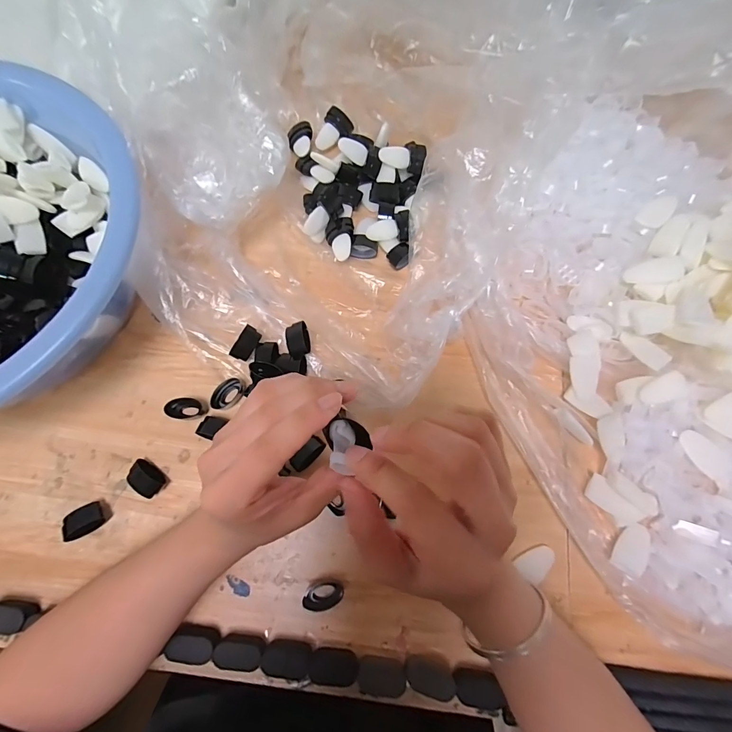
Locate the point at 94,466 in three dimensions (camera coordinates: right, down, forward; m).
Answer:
(-0.250, 0.093, 0.340)

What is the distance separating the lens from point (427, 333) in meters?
0.34

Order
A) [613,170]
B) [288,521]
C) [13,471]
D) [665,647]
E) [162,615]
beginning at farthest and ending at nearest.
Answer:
[613,170]
[13,471]
[665,647]
[162,615]
[288,521]

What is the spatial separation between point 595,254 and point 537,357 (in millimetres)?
127

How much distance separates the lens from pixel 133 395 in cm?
36.1

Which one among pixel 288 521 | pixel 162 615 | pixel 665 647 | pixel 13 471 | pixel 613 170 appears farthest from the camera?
pixel 613 170

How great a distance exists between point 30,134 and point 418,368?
438 mm

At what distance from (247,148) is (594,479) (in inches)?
17.08

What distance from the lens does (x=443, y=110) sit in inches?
14.65

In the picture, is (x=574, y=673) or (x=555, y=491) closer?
(x=574, y=673)

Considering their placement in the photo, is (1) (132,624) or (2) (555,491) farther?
(2) (555,491)

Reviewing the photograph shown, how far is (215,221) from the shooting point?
337 millimetres

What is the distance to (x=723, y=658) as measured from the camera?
283 millimetres

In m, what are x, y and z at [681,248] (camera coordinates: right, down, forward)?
(0.292, -0.109, 0.342)

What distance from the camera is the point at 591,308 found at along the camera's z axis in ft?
1.20

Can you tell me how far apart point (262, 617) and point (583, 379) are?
35.2cm

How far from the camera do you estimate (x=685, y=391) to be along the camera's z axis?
13.43 inches

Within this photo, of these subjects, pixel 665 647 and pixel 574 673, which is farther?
pixel 665 647

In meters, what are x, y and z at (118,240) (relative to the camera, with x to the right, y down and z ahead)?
(-0.189, -0.096, 0.283)

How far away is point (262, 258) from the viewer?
1.296 ft

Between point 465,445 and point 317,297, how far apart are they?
27.4 centimetres

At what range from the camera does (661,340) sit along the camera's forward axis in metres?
0.36

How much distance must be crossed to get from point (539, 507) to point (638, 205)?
312mm
